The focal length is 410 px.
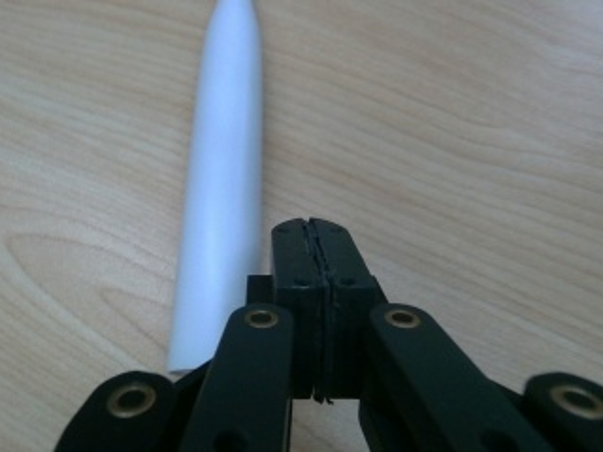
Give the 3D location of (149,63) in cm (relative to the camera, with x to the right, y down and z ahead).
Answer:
(-6.5, -7.0, 17.1)

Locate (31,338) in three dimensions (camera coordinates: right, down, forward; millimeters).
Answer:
(-83, 34, 119)

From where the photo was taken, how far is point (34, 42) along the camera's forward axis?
0.170 meters

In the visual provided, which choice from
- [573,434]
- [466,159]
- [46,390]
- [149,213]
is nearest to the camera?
[573,434]

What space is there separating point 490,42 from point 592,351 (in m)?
0.138

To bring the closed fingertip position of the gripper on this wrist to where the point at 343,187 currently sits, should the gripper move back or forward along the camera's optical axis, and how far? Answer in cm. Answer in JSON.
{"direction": "forward", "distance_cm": 4.1}

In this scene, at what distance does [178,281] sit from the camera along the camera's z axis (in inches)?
4.98

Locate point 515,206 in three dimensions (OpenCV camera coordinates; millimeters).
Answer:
(79, -7, 157)

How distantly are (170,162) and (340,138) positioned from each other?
0.066 meters

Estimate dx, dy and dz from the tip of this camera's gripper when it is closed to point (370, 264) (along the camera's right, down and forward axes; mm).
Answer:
(23, 7, 28)

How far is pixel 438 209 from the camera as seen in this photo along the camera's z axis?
0.502 ft

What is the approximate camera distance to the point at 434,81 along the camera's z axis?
18.1 centimetres

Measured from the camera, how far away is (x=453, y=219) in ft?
0.499

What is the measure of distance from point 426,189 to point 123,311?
4.52 inches

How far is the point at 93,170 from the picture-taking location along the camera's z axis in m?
0.146

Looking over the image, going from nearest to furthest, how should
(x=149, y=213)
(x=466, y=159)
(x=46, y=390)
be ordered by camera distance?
(x=46, y=390) < (x=149, y=213) < (x=466, y=159)

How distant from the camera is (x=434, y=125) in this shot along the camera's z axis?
170 mm

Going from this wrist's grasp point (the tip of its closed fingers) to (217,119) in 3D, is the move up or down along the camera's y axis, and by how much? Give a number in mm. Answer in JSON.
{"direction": "up", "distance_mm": 44}

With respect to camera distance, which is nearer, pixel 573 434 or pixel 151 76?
pixel 573 434

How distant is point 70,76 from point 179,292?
10.9 centimetres

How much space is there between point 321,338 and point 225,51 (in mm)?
122

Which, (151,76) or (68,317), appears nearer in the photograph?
(68,317)

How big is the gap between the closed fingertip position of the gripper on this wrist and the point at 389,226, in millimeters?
47

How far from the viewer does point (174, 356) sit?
11.3 cm

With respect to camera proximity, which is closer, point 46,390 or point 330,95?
point 46,390

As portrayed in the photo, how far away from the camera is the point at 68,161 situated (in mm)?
146
